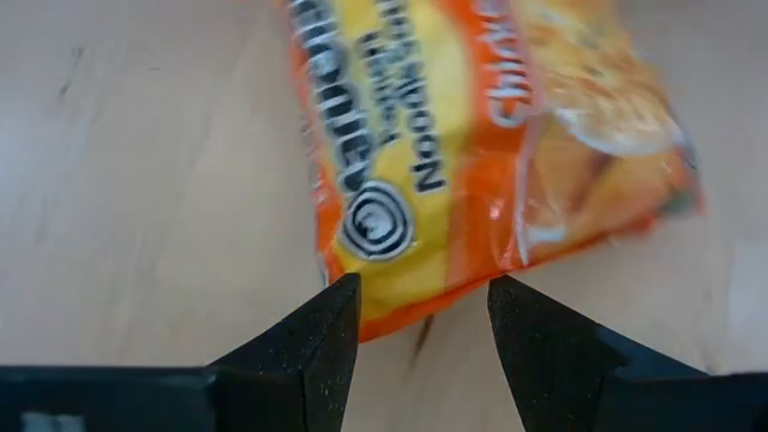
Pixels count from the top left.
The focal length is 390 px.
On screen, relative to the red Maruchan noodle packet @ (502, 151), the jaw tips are lower.
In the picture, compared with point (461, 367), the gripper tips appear higher.
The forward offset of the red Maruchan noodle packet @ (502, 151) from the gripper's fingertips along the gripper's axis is 1.0 in.
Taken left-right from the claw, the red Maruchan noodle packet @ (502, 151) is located 1.0 in to the right.
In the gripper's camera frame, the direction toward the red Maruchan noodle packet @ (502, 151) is up.
